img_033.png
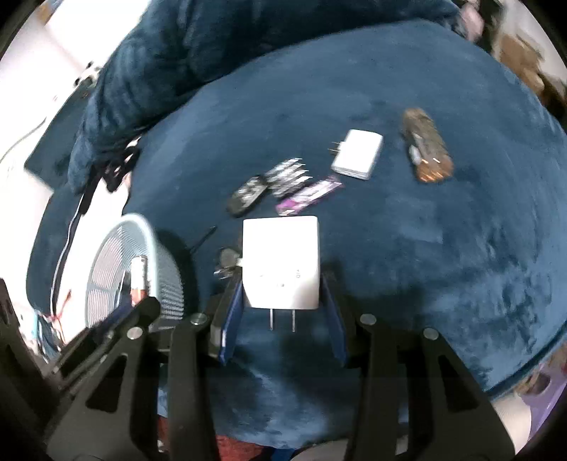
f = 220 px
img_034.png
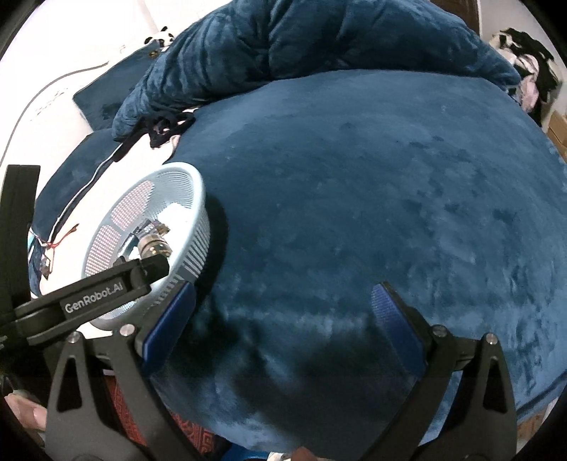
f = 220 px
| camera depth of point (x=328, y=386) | 5.8 in |
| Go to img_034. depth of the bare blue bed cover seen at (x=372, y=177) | 10.3 in |
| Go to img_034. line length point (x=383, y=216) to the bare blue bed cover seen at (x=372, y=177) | 2.5 in |
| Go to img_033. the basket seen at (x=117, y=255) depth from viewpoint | 12.2 in |
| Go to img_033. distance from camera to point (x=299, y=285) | 4.0 in |
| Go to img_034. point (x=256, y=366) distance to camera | 6.9 in |
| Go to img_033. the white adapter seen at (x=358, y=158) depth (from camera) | 9.0 in |
